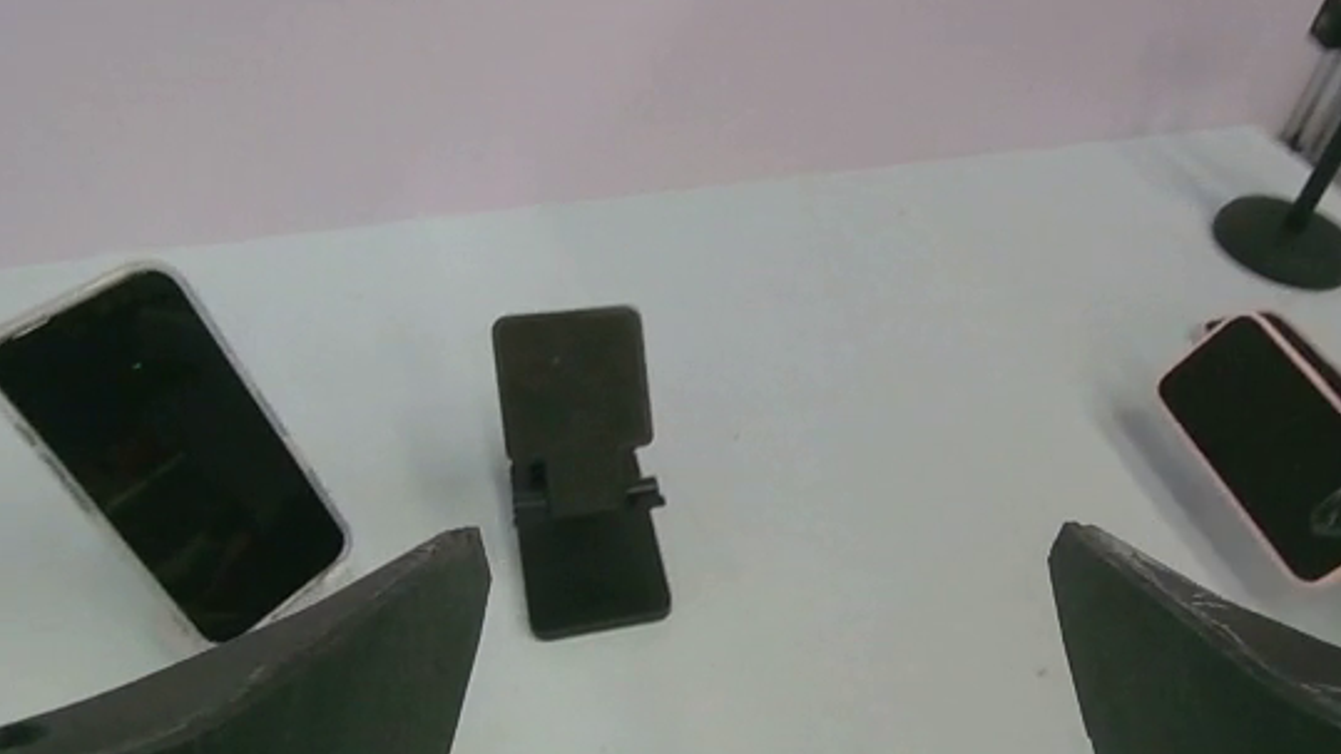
Input: Tell me the width of the black stand at pixel (570, 367) in the real world.
Output: ~5.8 cm
Input: Give me the direct distance from the phone at pixel (118, 379) to the black stand at pixel (570, 367).
Output: ~17.3 cm
Input: depth from camera for the phone at pixel (118, 379)
Output: ~36.1 cm
Input: How long is the black stand at pixel (570, 367) physically?
Output: ~15.4 cm
Input: Give me the depth of the black stand at pixel (570, 367).
Output: ~44.0 cm
